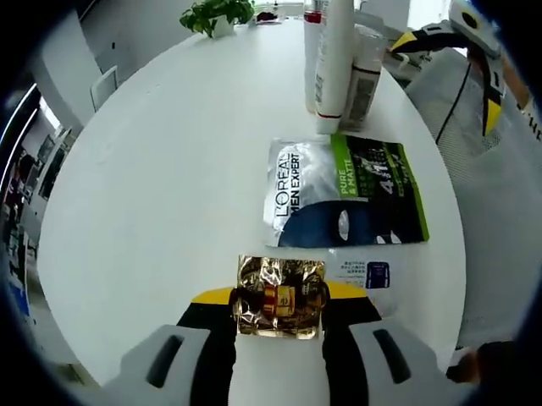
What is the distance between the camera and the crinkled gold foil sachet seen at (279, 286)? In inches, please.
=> about 4.4 in
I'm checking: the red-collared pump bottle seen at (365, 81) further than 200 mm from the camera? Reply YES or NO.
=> NO
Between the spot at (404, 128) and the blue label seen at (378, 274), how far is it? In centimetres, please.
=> about 19.9 cm
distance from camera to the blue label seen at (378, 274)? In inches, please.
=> about 4.6 in
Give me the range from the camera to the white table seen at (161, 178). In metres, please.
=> about 0.179 m
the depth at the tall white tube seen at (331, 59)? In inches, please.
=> about 3.8 in
